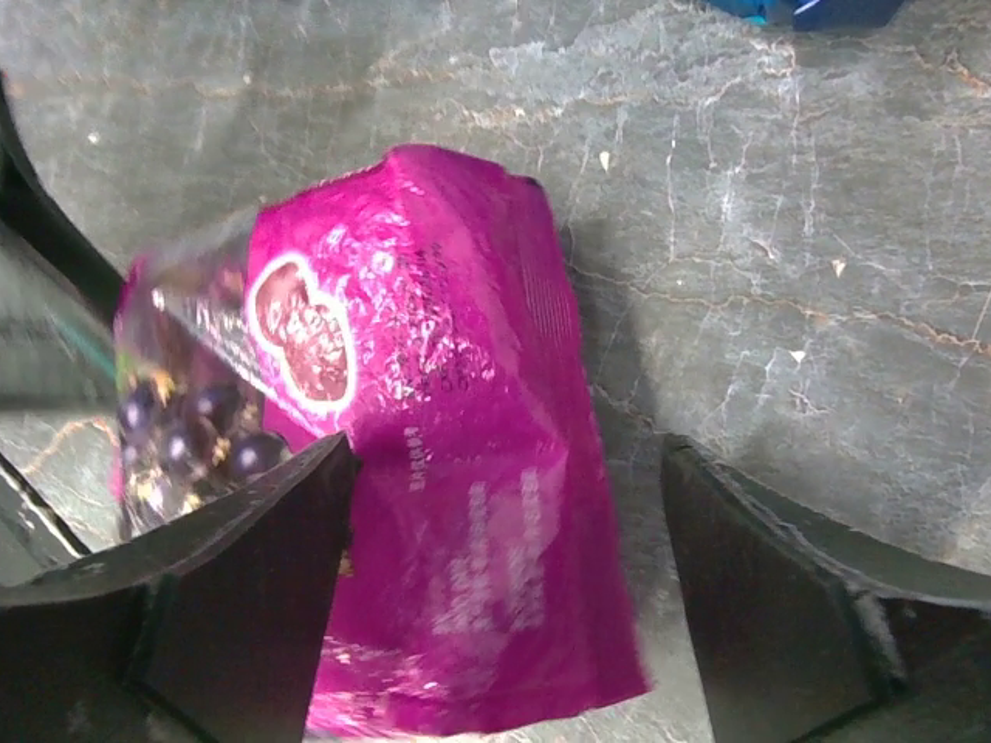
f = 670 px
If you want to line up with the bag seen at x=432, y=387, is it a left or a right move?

Going by the photo, left.

